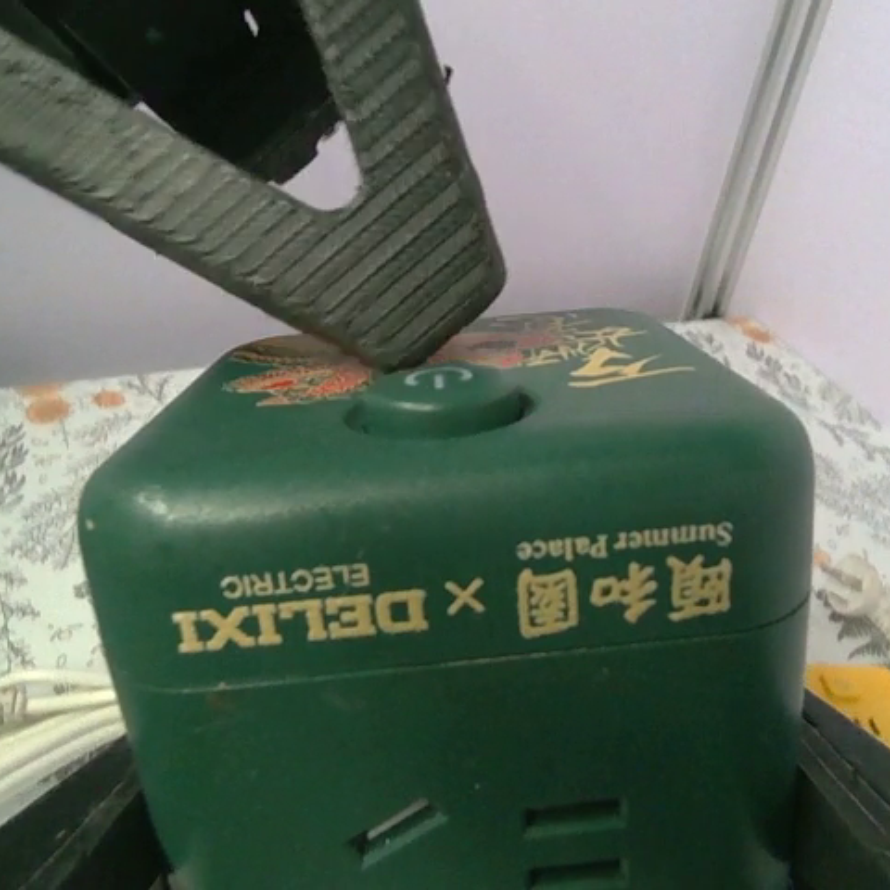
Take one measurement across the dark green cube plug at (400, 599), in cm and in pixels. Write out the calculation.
Physical span ~ 5.3 cm
Edges: (93, 599), (807, 599)
Span in the image = 807 - 93 = 714 px
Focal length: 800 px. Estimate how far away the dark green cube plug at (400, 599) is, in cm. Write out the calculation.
Depth = focal length * physical span / span in the image = 800 * 5.3 / 714 = 5.9 cm
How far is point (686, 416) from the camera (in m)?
0.06
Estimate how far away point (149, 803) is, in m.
0.07
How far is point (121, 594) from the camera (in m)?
0.06
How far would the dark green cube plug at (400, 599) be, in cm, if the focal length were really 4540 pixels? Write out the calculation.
Depth = focal length * physical span / span in the image = 4540 * 5.3 / 714 = 33.7 cm
